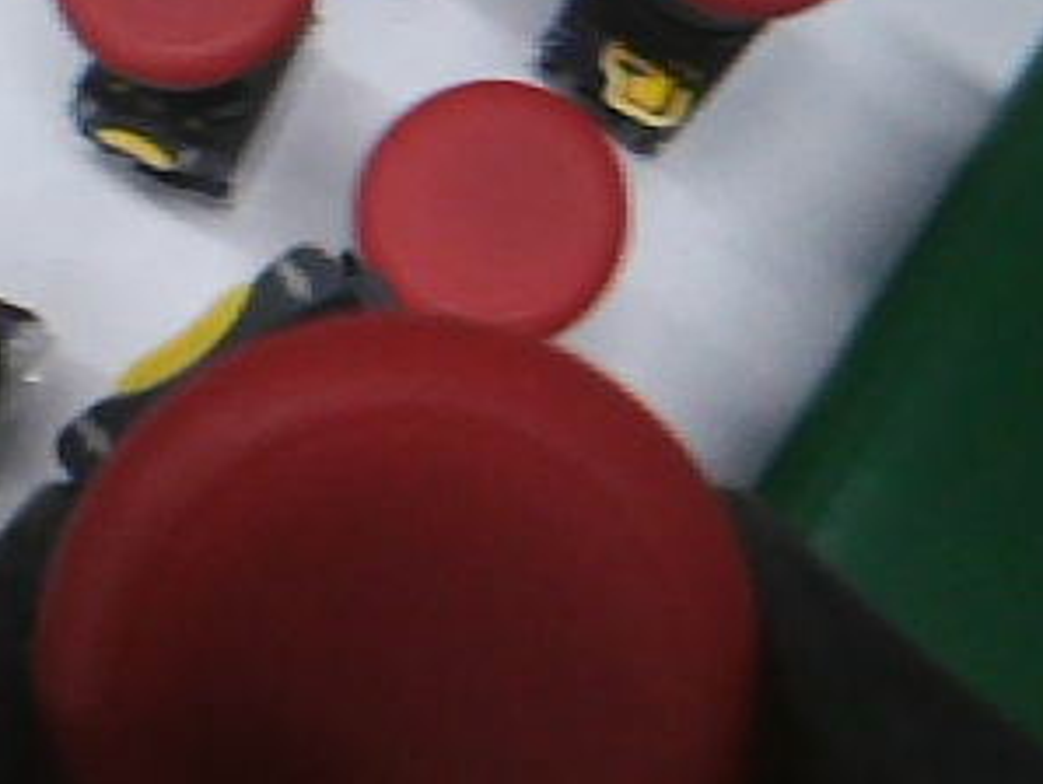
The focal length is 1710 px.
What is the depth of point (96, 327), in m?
0.30
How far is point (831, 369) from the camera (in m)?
0.24
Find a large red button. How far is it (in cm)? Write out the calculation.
Position in the image: (393, 670)
Edge pixels: (35, 627), (741, 755)
Size in pixels = √((741 − 35)² + (755 − 627)²) = 718 px
Real size ≈ 4.0 cm
Distance from the camera = focal length × real size ÷ size in pixels = 1710 × 4.0 ÷ 718 = 9.5 cm
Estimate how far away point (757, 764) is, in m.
0.10
